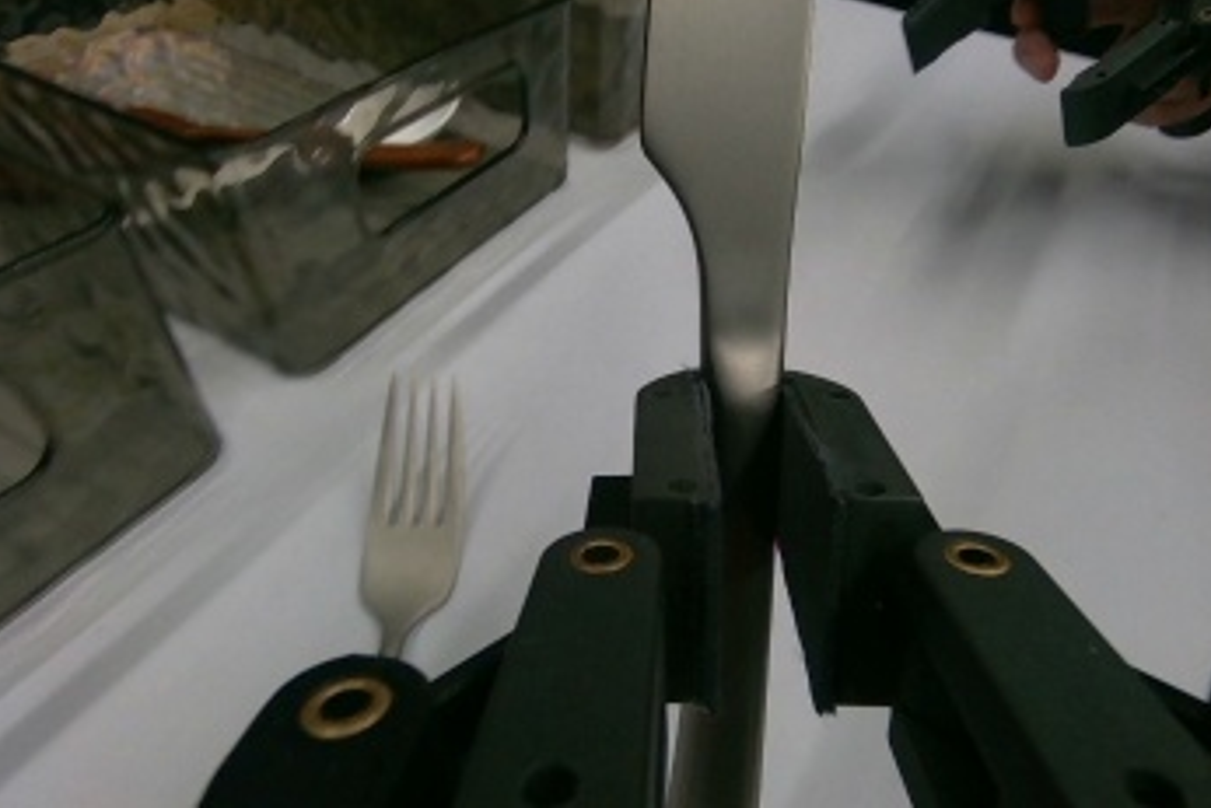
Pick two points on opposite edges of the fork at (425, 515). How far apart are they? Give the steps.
Actual size ≈ 2.5 cm
Opposite edges: (369, 515), (463, 515)
Size in the image = 463 − 369 = 94 px
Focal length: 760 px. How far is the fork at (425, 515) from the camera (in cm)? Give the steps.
Distance from the camera = focal length × actual size / size in the image = 760 × 2.5 / 94 = 20.2 cm
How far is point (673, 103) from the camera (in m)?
0.091
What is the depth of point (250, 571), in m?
0.187
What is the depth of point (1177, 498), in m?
0.238
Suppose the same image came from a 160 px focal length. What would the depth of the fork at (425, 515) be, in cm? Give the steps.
Distance from the camera = focal length × actual size / size in the image = 160 × 2.5 / 94 = 4.3 cm
